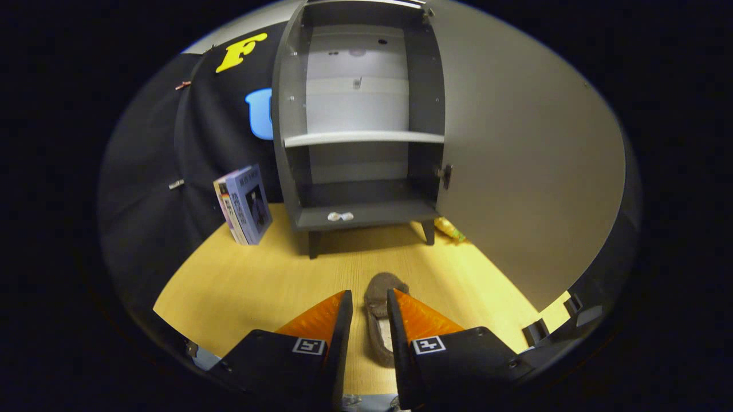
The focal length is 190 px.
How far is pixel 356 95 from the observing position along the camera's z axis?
0.48 meters

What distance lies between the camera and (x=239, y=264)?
399 mm

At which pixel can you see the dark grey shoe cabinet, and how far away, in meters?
(361, 214), 0.416 meters

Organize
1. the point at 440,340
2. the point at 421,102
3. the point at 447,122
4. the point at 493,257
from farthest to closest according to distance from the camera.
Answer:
the point at 421,102 → the point at 447,122 → the point at 493,257 → the point at 440,340

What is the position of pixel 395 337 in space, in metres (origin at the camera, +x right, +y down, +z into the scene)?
(0.013, 0.075, 0.077)

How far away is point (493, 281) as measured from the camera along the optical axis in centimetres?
35.2

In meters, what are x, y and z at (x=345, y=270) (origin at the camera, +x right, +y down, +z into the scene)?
(-0.061, 0.152, 0.412)

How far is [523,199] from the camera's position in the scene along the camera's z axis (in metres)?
0.19

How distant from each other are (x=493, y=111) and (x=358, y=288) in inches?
17.52

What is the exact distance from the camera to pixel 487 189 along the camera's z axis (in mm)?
258

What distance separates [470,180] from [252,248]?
587 mm

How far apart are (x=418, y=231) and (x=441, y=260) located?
0.469ft

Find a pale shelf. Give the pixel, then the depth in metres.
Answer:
(363, 138), 0.310 metres

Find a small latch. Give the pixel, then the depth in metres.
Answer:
(445, 174), 0.372 metres

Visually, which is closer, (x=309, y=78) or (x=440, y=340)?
(x=440, y=340)

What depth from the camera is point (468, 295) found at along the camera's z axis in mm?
327

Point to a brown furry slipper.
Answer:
(380, 297)

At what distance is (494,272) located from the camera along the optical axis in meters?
0.38

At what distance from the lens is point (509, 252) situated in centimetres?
21.7

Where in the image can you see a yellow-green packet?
(449,229)

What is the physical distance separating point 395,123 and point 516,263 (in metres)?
0.56

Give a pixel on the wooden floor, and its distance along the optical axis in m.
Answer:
(252, 280), 0.357 m
